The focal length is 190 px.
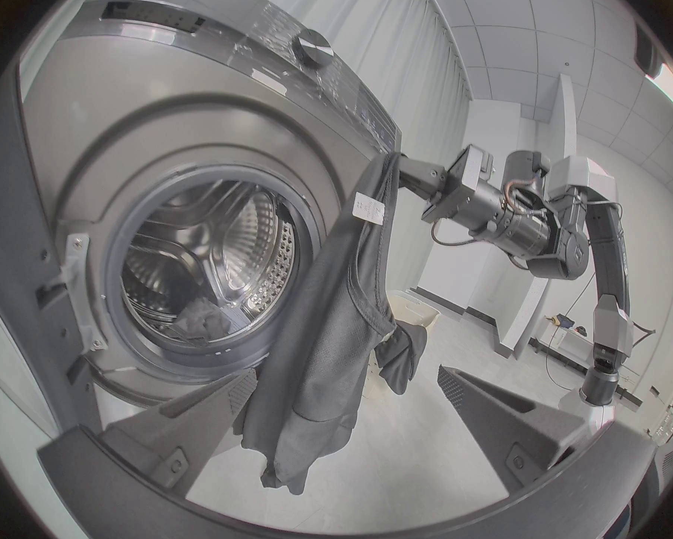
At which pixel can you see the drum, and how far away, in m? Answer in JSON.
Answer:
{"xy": [209, 263], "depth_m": 0.457}

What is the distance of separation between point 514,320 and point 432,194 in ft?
5.876

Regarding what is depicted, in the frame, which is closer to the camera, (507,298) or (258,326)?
(258,326)

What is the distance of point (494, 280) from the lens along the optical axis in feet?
6.541

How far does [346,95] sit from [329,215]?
0.193 meters

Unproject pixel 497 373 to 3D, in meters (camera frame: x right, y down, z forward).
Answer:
(1.125, 0.729, 0.994)

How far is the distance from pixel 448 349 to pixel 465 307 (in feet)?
3.844

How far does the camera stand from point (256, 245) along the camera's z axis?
568 millimetres

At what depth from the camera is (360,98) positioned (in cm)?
25.0

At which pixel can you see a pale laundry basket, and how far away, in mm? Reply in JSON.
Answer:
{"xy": [413, 308], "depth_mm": 876}

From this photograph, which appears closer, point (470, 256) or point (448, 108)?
point (448, 108)

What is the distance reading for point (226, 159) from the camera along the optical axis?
0.577 ft

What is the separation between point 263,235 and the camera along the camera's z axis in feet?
1.889

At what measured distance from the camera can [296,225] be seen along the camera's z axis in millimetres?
328

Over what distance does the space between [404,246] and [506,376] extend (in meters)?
1.373

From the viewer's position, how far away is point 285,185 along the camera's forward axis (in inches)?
9.43

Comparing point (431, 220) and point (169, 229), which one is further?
point (169, 229)

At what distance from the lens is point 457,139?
6.012 feet

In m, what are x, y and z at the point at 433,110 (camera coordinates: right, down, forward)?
(0.829, -1.382, 1.273)
